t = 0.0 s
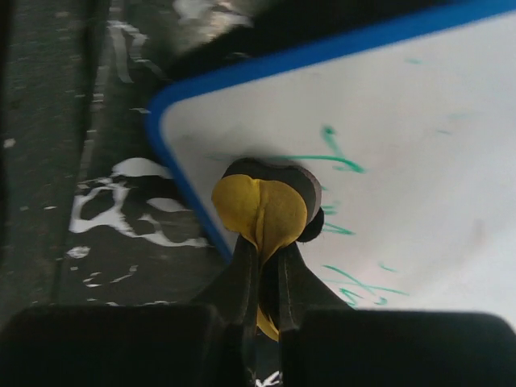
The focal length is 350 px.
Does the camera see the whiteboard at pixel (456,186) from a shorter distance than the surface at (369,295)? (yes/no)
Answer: yes
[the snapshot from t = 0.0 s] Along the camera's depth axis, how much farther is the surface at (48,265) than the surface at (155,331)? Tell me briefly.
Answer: 13.2 cm.
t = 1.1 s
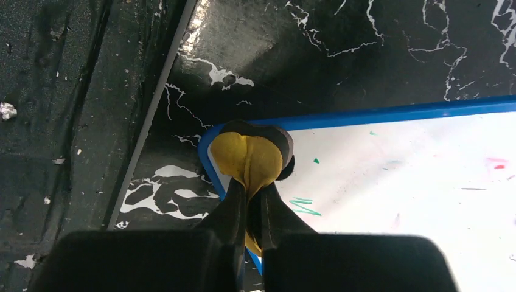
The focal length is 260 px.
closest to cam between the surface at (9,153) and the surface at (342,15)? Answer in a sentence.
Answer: It looks like the surface at (9,153) is nearer.
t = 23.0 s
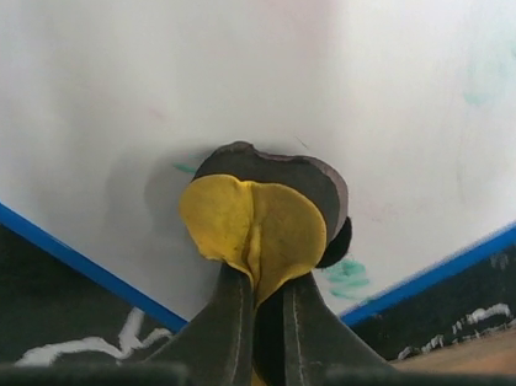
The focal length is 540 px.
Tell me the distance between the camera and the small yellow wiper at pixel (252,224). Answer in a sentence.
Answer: I'd estimate 11.8 cm.
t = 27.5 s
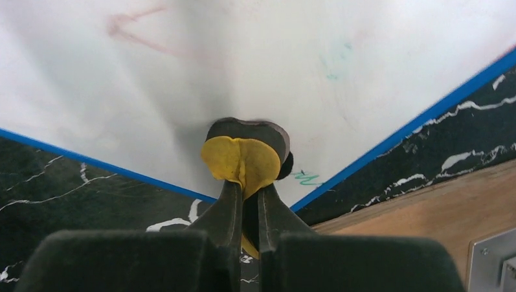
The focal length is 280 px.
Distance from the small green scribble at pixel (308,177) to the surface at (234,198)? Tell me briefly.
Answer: Just about 6.0 cm.
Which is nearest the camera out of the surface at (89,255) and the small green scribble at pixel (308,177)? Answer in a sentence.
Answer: That would be the surface at (89,255).
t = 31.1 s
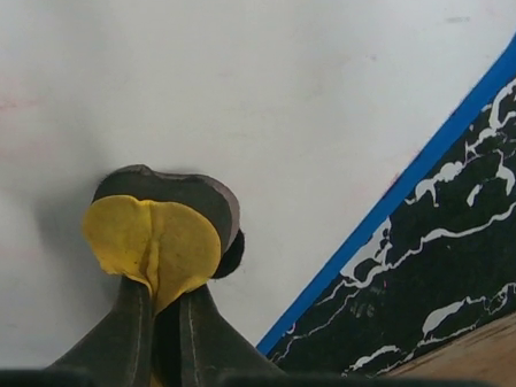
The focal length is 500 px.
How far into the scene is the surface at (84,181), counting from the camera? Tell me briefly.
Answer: Estimated at 12.7 cm.
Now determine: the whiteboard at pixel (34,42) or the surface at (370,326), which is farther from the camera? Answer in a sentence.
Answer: The surface at (370,326) is the more distant one.
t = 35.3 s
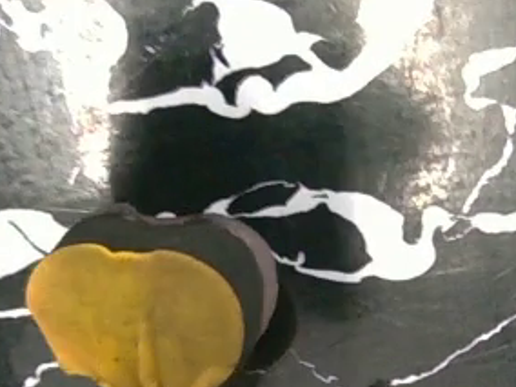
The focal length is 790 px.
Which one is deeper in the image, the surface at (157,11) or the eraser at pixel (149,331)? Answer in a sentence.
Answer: It's the surface at (157,11).
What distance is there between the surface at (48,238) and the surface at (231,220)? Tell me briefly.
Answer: Just about 3.8 cm.
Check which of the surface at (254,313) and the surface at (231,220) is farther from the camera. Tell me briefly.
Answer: Looks like the surface at (231,220).
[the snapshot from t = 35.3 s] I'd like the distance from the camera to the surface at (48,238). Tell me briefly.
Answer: Roughly 16.1 cm.
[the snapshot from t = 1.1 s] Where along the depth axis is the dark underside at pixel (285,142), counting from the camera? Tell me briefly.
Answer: Maybe 12.0 cm.
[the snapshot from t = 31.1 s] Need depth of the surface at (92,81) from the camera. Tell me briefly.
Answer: Depth: 10.9 cm.
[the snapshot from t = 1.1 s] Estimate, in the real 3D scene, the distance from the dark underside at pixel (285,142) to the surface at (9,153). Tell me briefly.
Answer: Around 12.7 cm, point to point.
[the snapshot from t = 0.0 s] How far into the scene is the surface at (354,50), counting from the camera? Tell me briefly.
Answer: About 9.9 cm.
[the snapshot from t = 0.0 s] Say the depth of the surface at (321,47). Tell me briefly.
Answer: 10.1 cm.
